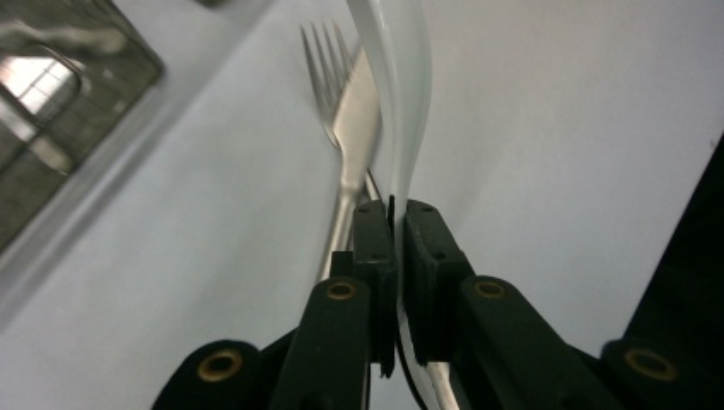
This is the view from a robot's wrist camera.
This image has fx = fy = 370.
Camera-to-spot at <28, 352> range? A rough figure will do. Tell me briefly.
Depth: 7 inches.

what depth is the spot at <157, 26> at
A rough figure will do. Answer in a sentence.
I'd estimate 8 inches.

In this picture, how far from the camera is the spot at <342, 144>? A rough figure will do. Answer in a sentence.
That's 7 inches.

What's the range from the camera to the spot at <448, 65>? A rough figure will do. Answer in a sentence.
I'd say 8 inches.

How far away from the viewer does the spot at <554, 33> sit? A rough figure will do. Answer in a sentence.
It's 8 inches away.

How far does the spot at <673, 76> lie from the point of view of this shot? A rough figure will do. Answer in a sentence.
I'd estimate 8 inches.

